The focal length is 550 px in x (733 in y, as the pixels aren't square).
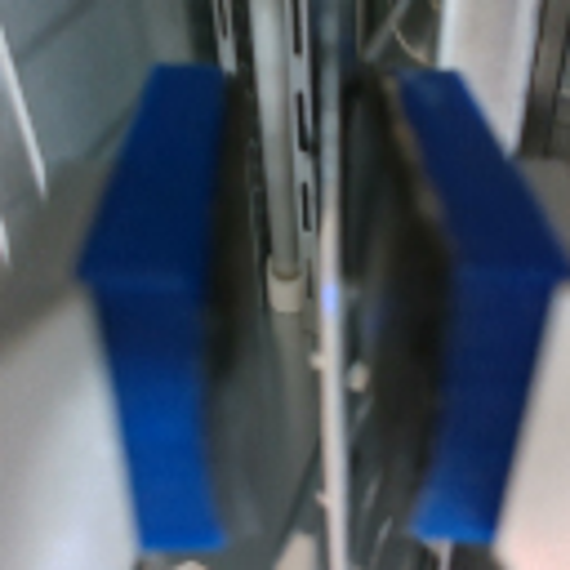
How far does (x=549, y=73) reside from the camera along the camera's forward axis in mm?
250

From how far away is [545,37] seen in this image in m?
0.245

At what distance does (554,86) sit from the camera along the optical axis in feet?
0.823

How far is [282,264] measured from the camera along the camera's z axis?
19.7 cm
